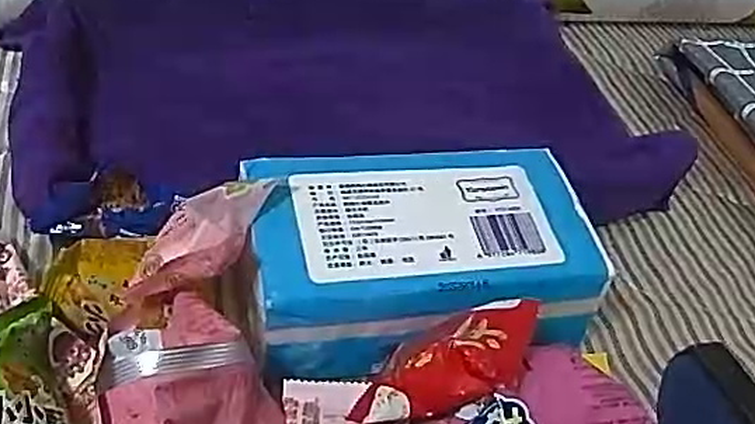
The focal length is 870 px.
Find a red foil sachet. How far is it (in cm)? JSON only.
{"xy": [458, 357], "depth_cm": 30.5}
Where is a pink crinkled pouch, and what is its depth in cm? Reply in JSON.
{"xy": [184, 378], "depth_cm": 30.0}
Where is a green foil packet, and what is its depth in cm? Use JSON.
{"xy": [16, 413], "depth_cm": 28.9}
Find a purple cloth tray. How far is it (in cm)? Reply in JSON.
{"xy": [317, 97], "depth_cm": 54.1}
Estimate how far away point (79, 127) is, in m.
0.472
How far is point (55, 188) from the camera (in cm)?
38.5
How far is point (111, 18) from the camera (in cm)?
55.8
